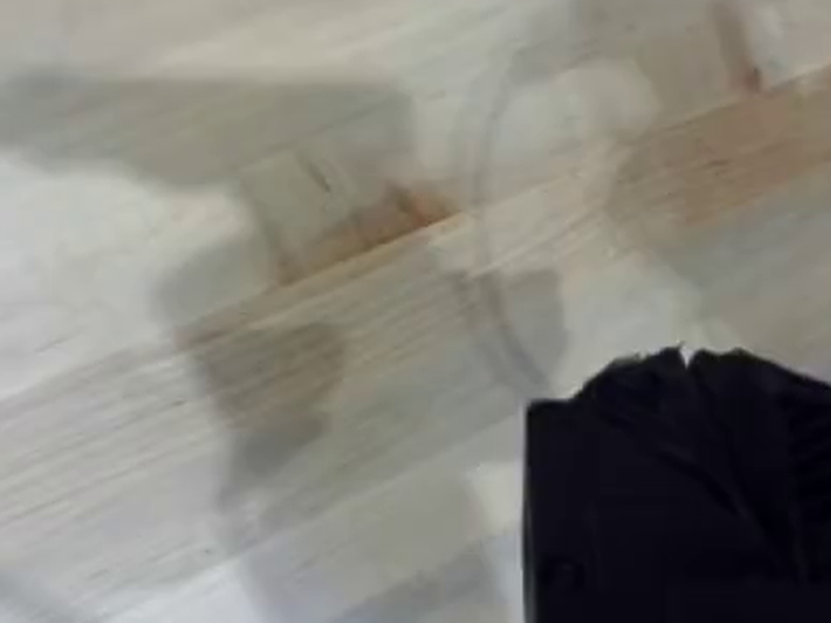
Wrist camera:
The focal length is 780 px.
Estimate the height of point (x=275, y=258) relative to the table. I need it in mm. 0 mm
